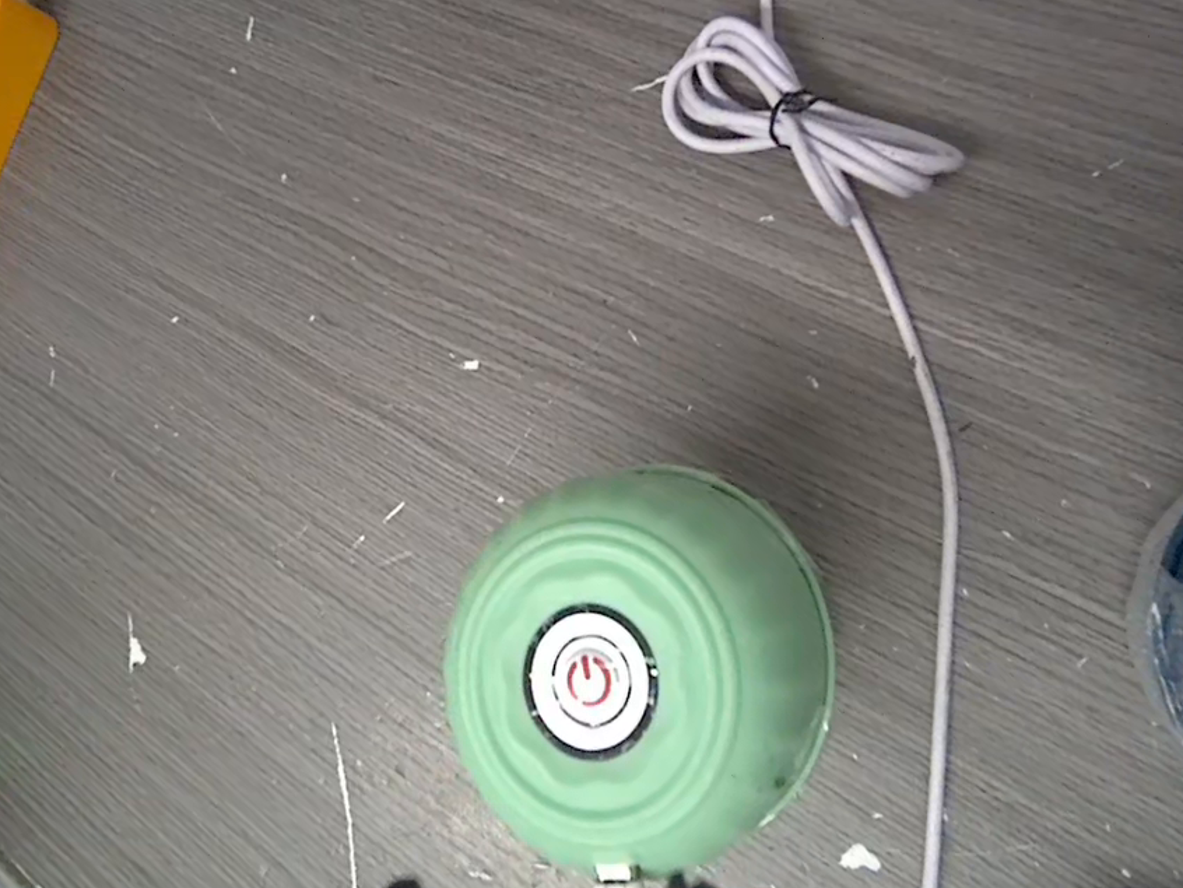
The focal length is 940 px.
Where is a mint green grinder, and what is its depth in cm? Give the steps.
Location: (636, 648)
Endpoints: (446, 671), (834, 671)
Size in pixels = 834 - 446 = 388 px
True size: about 8.5 cm
Distance from the camera = focal length * true size / size in pixels = 940 * 8.5 / 388 = 20.6 cm
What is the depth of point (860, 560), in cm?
28.5
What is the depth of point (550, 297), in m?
0.336
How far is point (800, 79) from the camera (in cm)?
31.1
